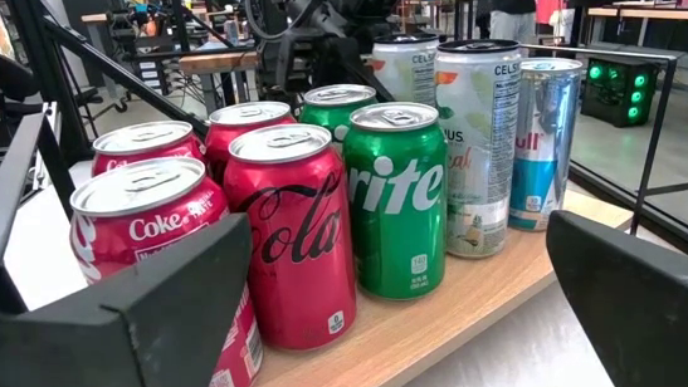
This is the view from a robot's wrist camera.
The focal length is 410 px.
> The white canned beverage at (478, 69), left or right of the fingertips, and how much? A rough figure will do.
right: 6 cm
> How far in the gripper's pointing direction does the can at (394, 150) lie beyond the fingertips? A rough figure will do.
roughly 13 cm
> What's the depth of the white canned beverage at (478, 69) in this frame? A rough figure will do.
roughly 26 cm
